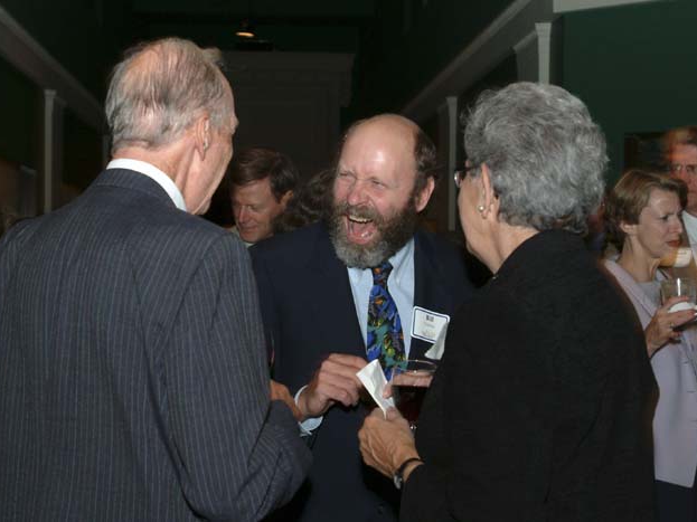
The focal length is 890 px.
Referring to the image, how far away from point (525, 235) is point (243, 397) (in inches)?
23.5

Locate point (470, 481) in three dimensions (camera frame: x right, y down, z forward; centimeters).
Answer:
(20, 36, 145)

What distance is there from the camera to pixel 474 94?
30.5 ft

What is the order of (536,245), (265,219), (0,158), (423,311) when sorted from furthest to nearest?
(0,158)
(265,219)
(423,311)
(536,245)

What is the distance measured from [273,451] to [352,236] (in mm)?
1103

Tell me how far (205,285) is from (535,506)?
640 mm

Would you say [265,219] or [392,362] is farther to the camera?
[265,219]

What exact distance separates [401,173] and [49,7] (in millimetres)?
9074

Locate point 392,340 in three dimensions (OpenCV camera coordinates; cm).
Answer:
(12, 22, 252)

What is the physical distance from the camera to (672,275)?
13.0 feet

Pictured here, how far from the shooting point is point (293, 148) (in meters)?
14.2

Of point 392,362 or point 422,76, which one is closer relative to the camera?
point 392,362

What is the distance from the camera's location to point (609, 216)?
151 inches

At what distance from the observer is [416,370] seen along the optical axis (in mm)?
1928

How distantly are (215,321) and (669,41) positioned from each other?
5.36 meters

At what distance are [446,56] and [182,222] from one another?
31.0 feet

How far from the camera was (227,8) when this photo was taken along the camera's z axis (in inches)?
630

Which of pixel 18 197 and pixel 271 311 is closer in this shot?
pixel 271 311

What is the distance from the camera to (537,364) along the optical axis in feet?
4.66

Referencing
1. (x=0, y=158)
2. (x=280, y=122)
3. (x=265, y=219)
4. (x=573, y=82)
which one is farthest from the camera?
(x=280, y=122)

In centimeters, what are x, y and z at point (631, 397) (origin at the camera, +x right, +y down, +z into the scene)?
(49, 24, 155)

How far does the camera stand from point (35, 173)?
10072 mm

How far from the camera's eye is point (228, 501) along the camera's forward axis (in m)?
1.47
